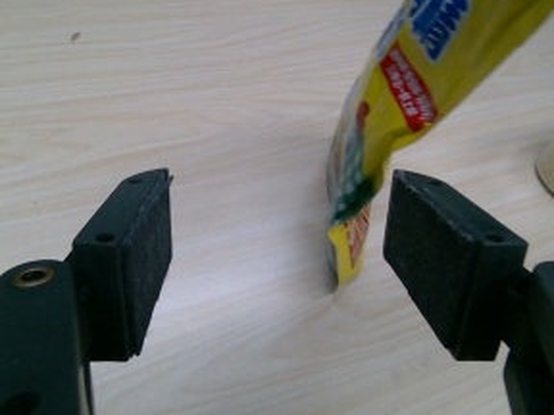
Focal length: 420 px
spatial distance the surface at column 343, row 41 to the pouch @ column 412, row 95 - 0.302 m
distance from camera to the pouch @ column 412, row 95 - 0.152 m
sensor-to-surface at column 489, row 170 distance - 0.329 m
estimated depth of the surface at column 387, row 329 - 0.226 m
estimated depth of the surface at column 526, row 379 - 0.072 m
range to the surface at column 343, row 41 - 0.425 m
